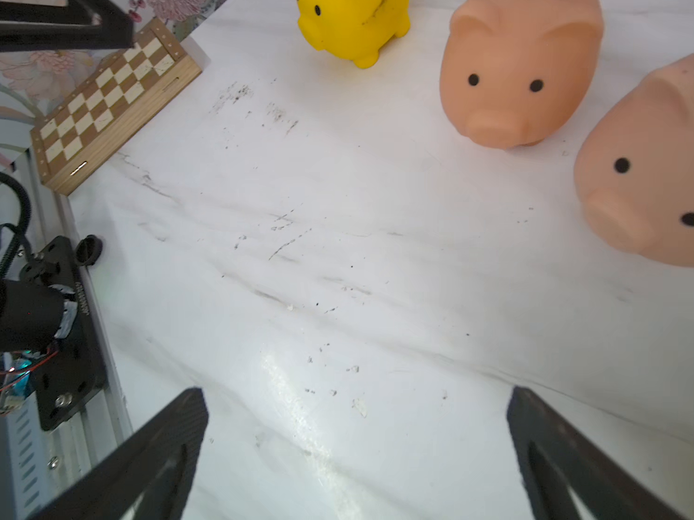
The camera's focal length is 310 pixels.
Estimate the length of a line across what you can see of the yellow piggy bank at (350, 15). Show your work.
Physical size: about 10.6 cm
Endpoints: (300, 15), (407, 15)
Size in pixels = 407 - 300 = 107 px
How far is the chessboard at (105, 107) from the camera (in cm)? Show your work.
Physical size: about 23.8 cm
Endpoints: (38, 171), (177, 41)
Size in pixels = sqrt((177 - 38)^2 + (171 - 41)^2) = 190 px
Depth = focal length * physical size / size in pixels = 310 * 23.8 / 190 = 38.8 cm
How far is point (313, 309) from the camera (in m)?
0.267
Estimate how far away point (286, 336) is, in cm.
26.5
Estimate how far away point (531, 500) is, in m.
0.085
